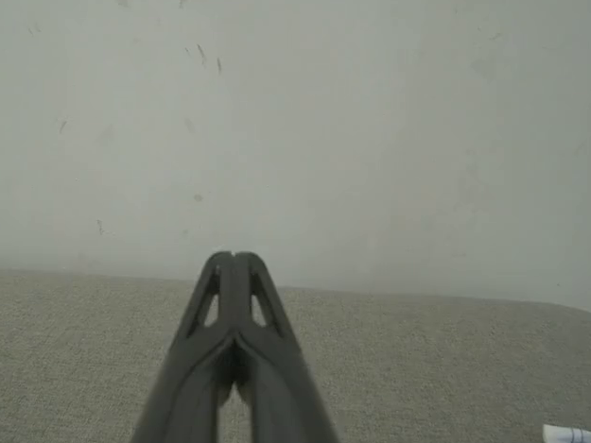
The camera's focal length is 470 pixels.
Operator: Depth estimate for pixel (364,186), please. Give it in cm. Answer in JSON.
Robot: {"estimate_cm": 53.2}
Operator: What depth does the camera see pixel (35,317) at? Give it in cm. Answer in JSON.
Robot: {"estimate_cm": 36.4}
Operator: Can you tell how far pixel (101,16) is from the camera? Give it in cm. Answer in JSON.
Robot: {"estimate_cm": 43.4}
Operator: What's the distance to pixel (52,70) from the camera position? Give it in cm. Answer in JSON.
Robot: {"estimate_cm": 45.7}
Operator: distance pixel (364,186) and pixel (373,390)
Give it in cm. Answer in JSON.
Robot: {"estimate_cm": 25.5}
Operator: Is pixel (373,390) in excess of 59 cm from the lens? Answer in JSON.
Robot: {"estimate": false}
Operator: I want to know how far pixel (500,224) is from the camera. Give it in cm. Answer in JSON.
Robot: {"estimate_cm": 55.8}
